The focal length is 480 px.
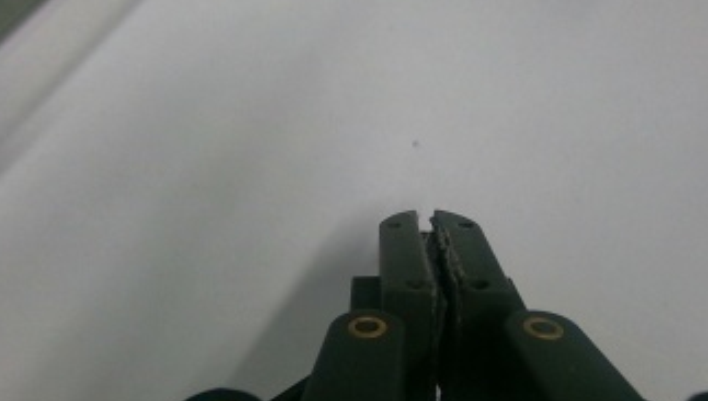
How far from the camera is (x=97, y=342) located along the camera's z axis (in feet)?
0.34

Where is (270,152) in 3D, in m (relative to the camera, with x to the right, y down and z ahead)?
(-0.021, -0.012, 0.124)

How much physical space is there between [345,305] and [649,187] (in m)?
0.10

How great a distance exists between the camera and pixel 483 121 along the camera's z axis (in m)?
0.14

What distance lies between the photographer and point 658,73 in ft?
0.49

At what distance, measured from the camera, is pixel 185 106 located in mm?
126

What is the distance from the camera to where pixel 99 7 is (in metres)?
0.13

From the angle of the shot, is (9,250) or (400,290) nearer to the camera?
(400,290)

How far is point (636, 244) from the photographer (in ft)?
0.42

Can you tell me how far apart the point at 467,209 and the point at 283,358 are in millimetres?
60

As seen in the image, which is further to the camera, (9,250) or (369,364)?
(9,250)

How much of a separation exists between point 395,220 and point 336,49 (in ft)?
0.19

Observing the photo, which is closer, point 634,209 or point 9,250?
point 9,250

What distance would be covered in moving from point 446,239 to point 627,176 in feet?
0.26

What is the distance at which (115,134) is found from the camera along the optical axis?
12.1cm

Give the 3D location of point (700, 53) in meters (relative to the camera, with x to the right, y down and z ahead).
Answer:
(0.119, -0.050, 0.156)

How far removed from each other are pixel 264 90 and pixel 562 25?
3.88 inches

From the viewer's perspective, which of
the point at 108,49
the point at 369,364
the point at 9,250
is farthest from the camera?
the point at 108,49

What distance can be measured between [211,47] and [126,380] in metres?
0.09

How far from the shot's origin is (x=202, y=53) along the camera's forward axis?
133mm

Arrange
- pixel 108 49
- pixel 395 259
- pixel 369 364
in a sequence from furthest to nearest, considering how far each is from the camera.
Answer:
pixel 108 49
pixel 395 259
pixel 369 364

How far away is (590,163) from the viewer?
135 millimetres

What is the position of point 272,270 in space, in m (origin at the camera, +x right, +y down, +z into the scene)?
(-0.019, 0.017, 0.114)
